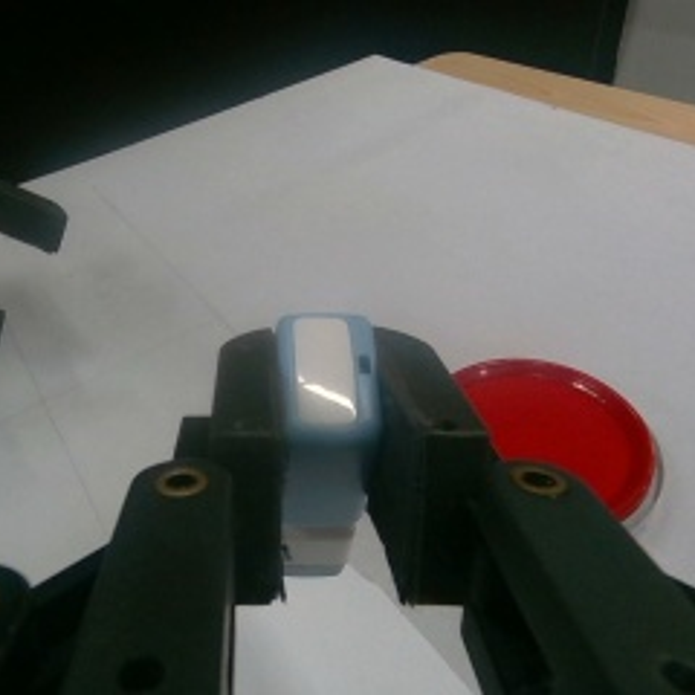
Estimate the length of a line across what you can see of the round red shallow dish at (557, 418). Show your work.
Actual size ≈ 7.2 cm
Opposite edges: (461, 370), (658, 476)
Size in the image = √((658 − 461)² + (476 − 370)²) = 224 px
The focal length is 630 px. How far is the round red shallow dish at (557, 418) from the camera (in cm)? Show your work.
Distance from the camera = focal length × actual size ÷ size in the image = 630 × 7.2 ÷ 224 = 20.2 cm
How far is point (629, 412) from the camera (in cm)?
20.9
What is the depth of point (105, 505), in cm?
23.7
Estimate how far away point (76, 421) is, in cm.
27.4
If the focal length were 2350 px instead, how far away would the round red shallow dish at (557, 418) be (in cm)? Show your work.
Distance from the camera = focal length × actual size ÷ size in the image = 2350 × 7.2 ÷ 224 = 75.5 cm
